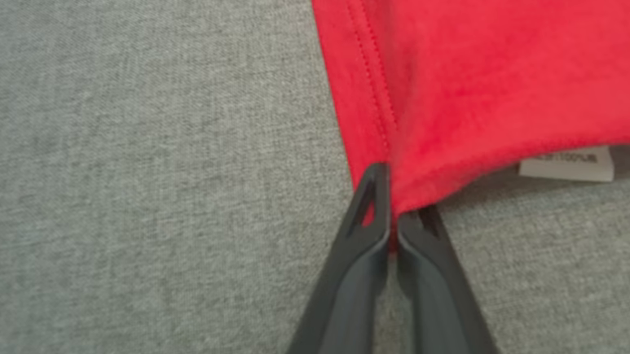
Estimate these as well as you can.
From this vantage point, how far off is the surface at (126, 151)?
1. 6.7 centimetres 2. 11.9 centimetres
2

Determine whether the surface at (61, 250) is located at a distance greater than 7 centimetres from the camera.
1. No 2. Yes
2

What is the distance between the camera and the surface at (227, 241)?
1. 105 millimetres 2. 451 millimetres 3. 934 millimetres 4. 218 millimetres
1

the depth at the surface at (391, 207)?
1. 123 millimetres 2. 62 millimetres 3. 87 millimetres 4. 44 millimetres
3

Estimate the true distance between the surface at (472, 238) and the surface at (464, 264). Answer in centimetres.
0.7 centimetres.

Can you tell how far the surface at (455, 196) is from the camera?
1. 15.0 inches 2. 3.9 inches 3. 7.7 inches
2

